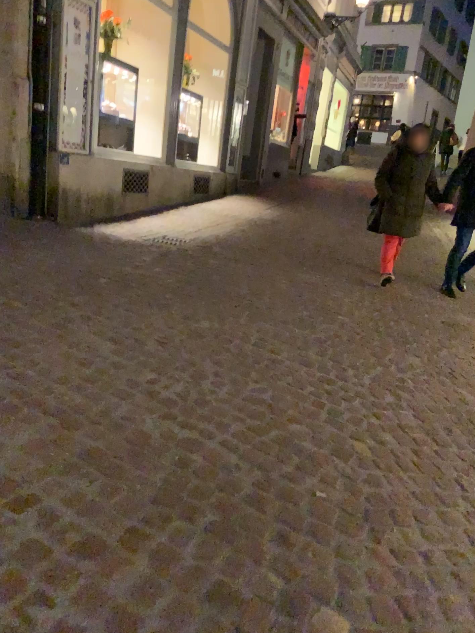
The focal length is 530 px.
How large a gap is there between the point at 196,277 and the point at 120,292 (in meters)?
0.87

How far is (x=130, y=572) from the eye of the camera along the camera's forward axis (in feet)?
4.96

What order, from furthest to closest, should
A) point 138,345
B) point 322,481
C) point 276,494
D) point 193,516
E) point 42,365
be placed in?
point 138,345, point 42,365, point 322,481, point 276,494, point 193,516

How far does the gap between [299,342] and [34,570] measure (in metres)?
2.33

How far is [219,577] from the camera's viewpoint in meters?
1.56

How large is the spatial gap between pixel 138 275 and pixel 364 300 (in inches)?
80.1

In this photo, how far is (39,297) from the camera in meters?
3.51

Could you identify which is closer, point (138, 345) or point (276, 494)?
point (276, 494)

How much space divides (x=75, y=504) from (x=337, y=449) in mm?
1158

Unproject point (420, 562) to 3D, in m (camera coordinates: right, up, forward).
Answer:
(0.61, -0.82, 1.80)

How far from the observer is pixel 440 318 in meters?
4.69

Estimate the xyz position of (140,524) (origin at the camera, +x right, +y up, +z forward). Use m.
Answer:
(-0.31, -0.66, 1.69)

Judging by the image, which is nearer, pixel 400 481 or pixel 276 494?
pixel 276 494

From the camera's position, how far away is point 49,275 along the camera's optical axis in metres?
4.02

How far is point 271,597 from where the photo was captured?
5.04 ft

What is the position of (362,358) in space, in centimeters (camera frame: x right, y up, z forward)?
(81, -27, 347)

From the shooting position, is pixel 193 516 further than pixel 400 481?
No

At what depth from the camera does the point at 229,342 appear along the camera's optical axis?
3.30 m

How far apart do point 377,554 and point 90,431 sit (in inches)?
45.6

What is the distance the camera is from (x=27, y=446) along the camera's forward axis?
196cm

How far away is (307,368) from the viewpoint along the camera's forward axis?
3146mm

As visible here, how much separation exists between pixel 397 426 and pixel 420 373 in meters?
0.84

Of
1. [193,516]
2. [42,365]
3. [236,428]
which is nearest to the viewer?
[193,516]
